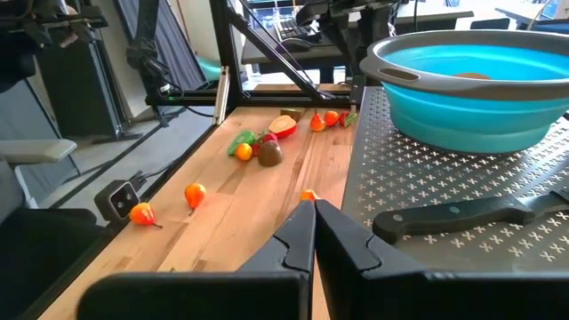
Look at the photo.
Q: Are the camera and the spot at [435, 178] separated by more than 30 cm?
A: no
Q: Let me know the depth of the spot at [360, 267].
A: 6.0 cm
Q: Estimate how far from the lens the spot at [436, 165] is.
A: 25.2 cm
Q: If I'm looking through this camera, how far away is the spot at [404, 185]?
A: 23.4 cm
